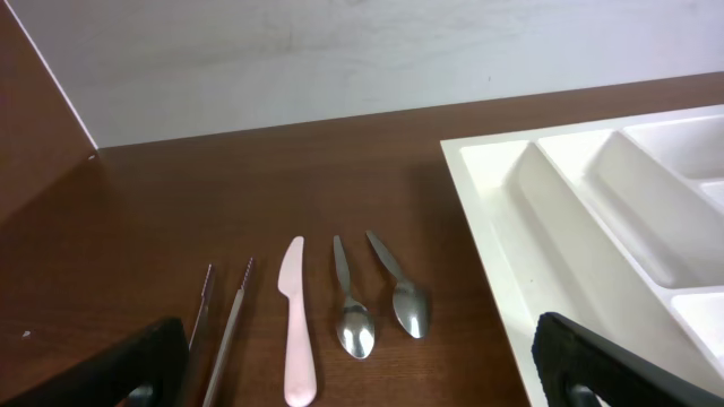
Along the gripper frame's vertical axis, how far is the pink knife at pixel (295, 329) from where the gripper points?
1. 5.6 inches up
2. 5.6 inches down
2.
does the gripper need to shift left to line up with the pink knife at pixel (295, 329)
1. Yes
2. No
1.
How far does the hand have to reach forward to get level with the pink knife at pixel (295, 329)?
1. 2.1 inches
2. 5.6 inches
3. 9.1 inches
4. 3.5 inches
2.
